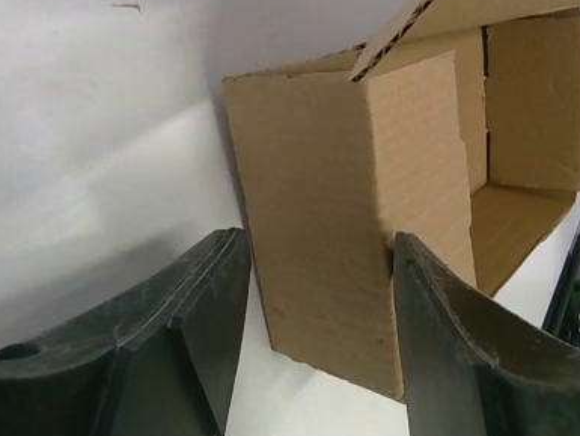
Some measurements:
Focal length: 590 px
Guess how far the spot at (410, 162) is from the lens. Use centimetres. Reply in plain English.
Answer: Around 15.4 centimetres.
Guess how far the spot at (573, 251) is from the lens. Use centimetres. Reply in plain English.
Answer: Around 53.8 centimetres.
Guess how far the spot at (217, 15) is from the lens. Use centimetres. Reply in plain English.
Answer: Around 18.0 centimetres.
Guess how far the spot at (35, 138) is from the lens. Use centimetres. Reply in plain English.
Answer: Around 13.6 centimetres.
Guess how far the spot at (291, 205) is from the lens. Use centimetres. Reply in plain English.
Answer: Around 16.6 centimetres.
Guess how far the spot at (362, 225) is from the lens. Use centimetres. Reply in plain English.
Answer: Around 15.1 centimetres.
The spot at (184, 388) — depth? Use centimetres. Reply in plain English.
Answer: I'd say 9.6 centimetres.
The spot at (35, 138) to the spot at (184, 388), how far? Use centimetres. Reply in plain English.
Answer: approx 7.2 centimetres
